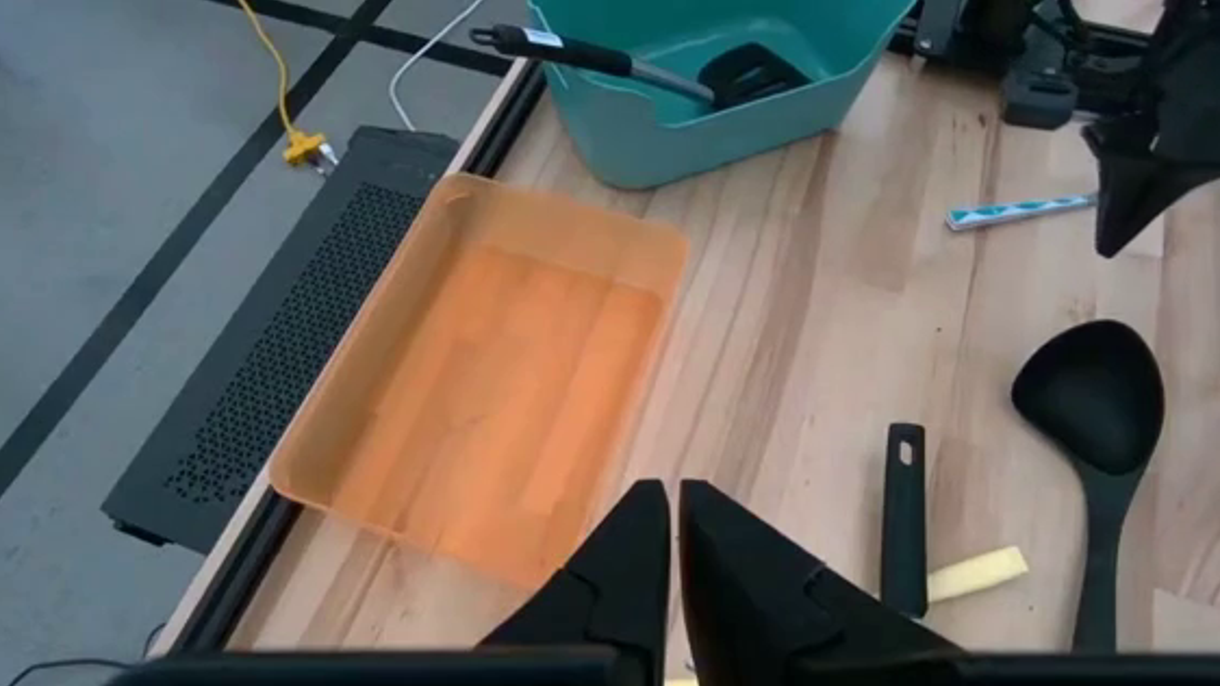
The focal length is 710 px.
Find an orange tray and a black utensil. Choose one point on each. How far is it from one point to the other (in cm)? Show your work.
Orange tray: at (461, 428), depth ~ 48.6 cm
Black utensil: at (1088, 385), depth ~ 45.2 cm
Offset in the image plane ~ 41.4 cm
Depth offset = 48.6 - 45.2 = 3.4 cm
Total distance = sqrt(offset in the image plane**2 + depth offset**2) = sqrt(41.4**2 + 3.4**2) = 41.5 cm
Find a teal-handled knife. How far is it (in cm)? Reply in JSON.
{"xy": [997, 213], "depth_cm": 55.5}
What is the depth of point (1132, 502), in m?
0.457
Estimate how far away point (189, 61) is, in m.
1.894
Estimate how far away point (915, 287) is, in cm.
53.5
